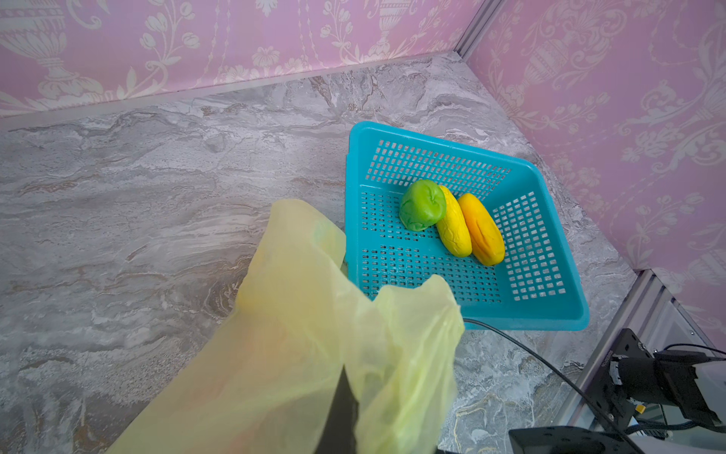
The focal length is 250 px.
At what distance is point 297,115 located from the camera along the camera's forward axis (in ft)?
1.545

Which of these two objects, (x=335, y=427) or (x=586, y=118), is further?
(x=586, y=118)

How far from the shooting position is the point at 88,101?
0.377 meters

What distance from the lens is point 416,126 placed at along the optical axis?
1.836 ft

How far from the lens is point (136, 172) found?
349 mm

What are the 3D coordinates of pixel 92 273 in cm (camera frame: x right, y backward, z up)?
(-30.8, -29.2, -5.5)

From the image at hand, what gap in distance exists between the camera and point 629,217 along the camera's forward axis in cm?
61.6

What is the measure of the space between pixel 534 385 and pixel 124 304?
1.912 feet

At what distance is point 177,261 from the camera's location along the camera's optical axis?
0.323 m

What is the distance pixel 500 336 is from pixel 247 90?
59.1 cm

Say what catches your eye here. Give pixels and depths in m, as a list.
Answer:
- turquoise basket (441, 145): 0.399 m

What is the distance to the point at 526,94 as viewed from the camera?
694mm

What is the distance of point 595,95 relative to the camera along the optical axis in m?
0.586

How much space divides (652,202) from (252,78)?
0.898 m

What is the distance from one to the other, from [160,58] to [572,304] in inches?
27.54

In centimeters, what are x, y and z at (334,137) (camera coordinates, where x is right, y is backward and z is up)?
(-4.9, -47.8, 14.9)

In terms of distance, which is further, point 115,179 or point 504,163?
point 504,163

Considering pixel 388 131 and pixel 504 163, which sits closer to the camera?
pixel 388 131
